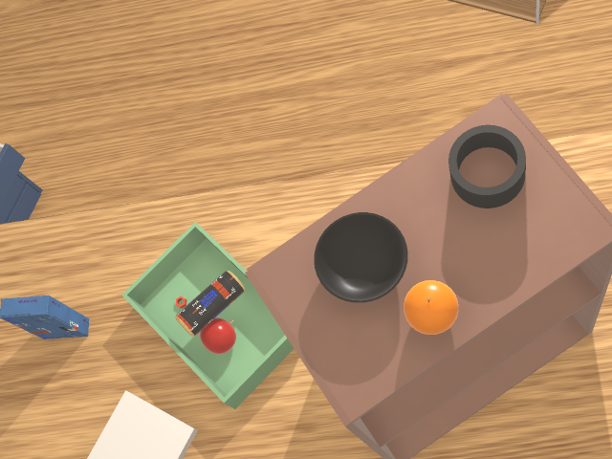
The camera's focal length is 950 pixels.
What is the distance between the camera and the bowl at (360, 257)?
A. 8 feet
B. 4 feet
B
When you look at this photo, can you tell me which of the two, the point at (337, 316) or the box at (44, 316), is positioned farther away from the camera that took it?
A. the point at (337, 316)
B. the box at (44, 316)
B
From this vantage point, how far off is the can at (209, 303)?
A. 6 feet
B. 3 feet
A
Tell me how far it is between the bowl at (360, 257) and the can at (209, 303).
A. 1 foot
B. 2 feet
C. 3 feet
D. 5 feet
B
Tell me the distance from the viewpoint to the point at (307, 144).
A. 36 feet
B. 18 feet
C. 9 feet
C
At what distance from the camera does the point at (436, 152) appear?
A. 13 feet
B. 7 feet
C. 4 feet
C
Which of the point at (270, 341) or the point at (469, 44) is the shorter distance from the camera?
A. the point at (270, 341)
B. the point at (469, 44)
A
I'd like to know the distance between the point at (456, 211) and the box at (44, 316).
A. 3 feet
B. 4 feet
A
